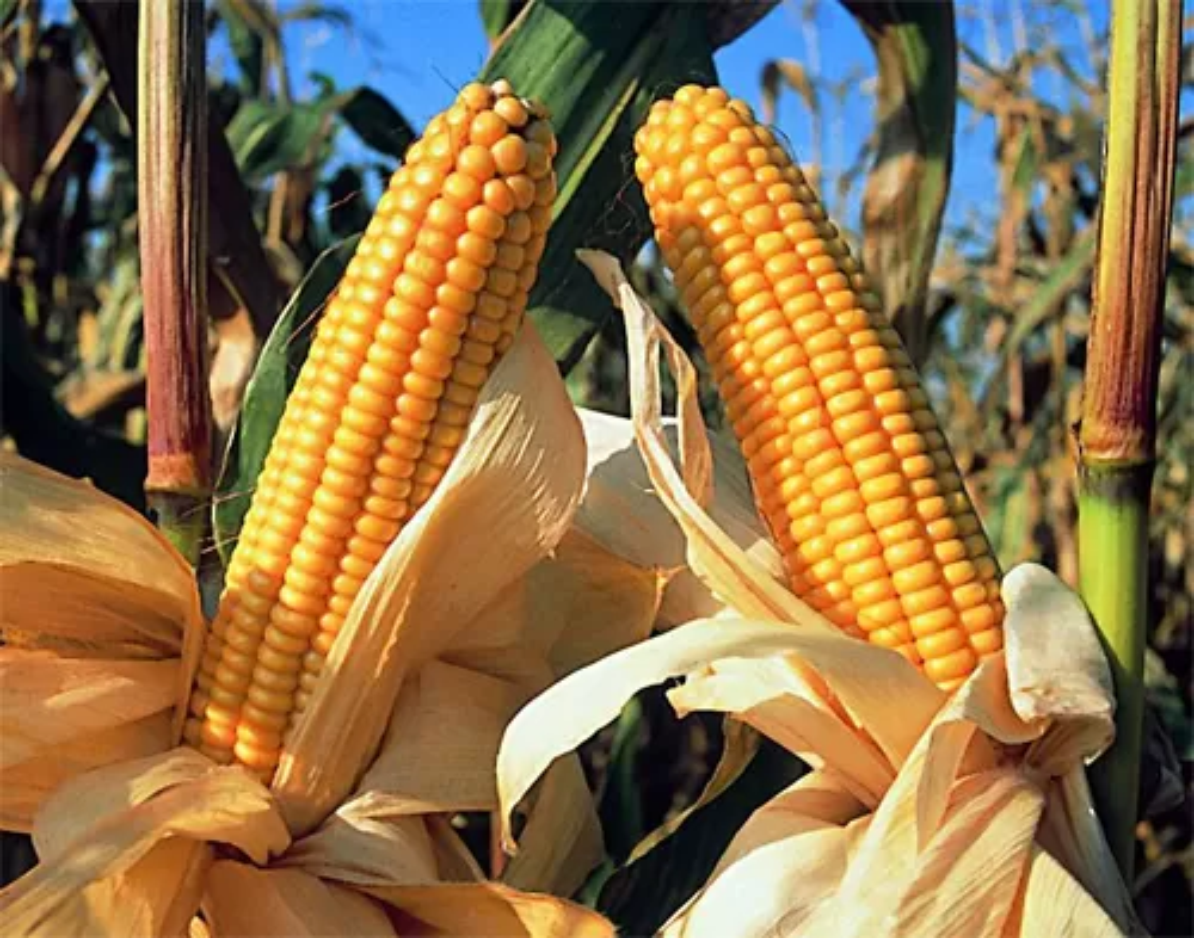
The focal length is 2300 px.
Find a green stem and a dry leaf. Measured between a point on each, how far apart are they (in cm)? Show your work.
Green stem: at (1121, 628), depth ~ 60.6 cm
Dry leaf: at (431, 590), depth ~ 64.1 cm
Difference in the image plane ~ 18.4 cm
Depth difference = 64.1 - 60.6 = 3.5 cm
Total distance = sqrt(difference in the image plane**2 + depth difference**2) = sqrt(18.4**2 + 3.5**2) = 18.7 cm
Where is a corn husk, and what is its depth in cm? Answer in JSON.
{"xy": [858, 733], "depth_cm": 61.4}
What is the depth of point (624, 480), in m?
0.69
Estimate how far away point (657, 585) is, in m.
0.68
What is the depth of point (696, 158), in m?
0.65
